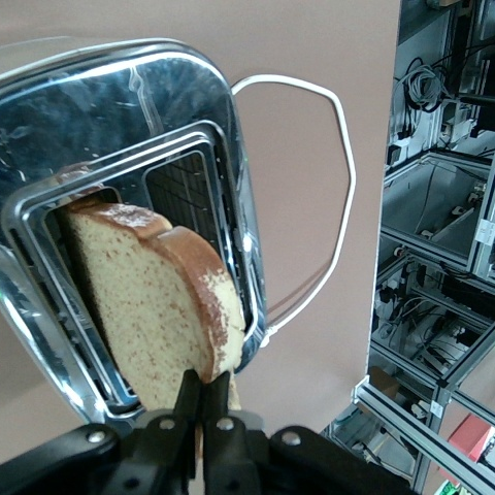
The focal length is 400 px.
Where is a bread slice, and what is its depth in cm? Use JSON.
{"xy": [162, 293], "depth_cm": 15.0}
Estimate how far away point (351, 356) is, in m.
0.856
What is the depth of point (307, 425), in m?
0.858
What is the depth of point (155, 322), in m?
0.165
